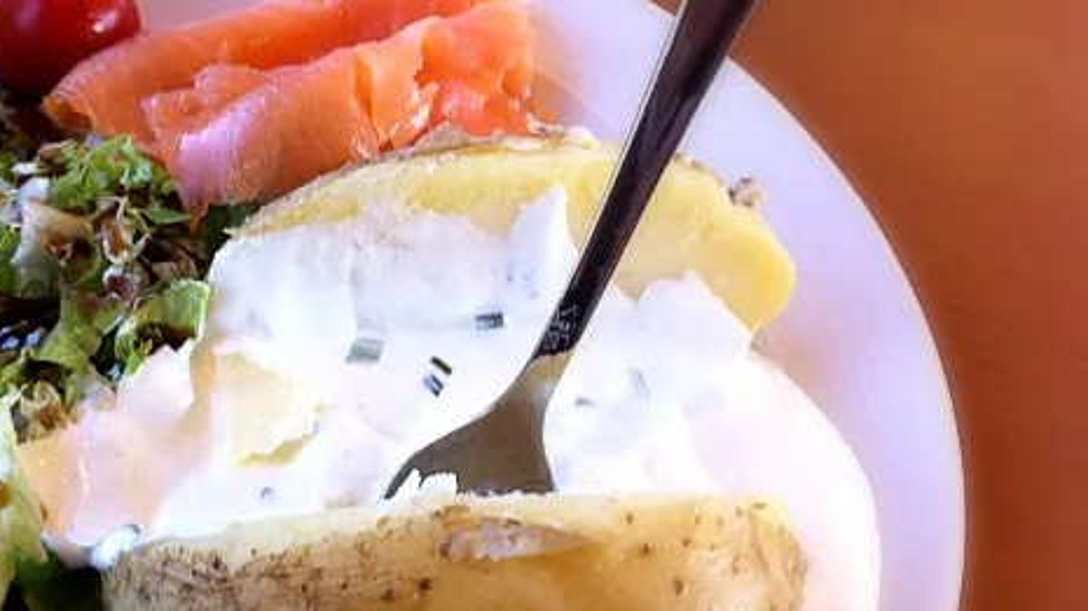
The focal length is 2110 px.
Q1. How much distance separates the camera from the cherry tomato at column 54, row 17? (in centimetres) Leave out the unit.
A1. 40.6

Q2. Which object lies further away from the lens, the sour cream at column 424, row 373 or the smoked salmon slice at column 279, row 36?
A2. smoked salmon slice

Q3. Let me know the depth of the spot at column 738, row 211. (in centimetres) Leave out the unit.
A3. 34.7

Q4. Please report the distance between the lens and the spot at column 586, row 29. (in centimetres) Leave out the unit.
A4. 42.2

